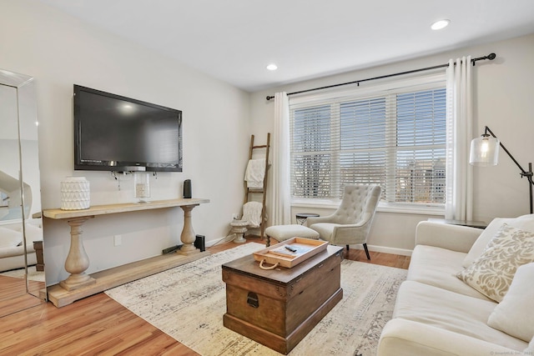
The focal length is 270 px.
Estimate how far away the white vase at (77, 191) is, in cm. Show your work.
Edges: (74, 176), (74, 210)
Physical size ≈ 29.5 cm
Apparent size = 210 - 176 = 34 px
Depth = focal length * physical size / apparent size = 270 * 29.5 / 34 = 234.3 cm
